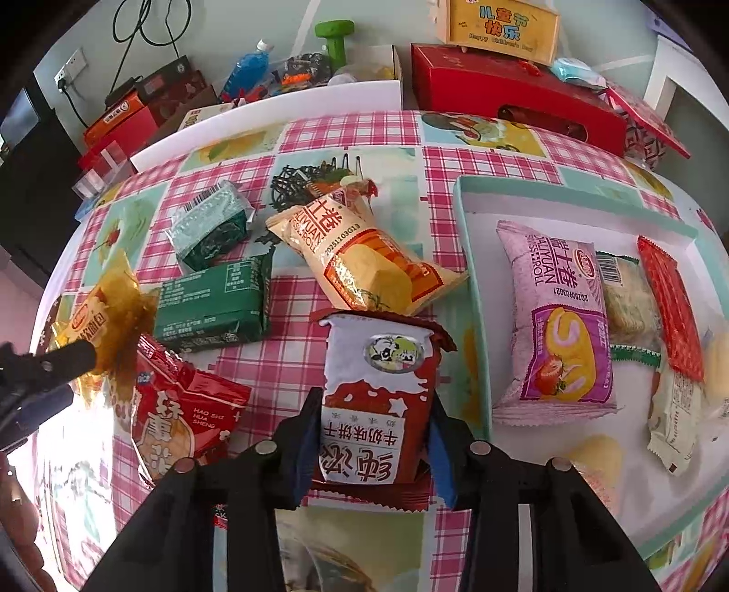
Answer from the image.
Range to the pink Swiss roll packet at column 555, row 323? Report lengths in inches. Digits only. 3.9
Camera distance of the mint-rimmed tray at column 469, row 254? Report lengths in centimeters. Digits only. 12.5
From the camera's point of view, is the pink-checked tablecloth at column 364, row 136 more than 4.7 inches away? Yes.
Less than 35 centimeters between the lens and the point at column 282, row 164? Yes.
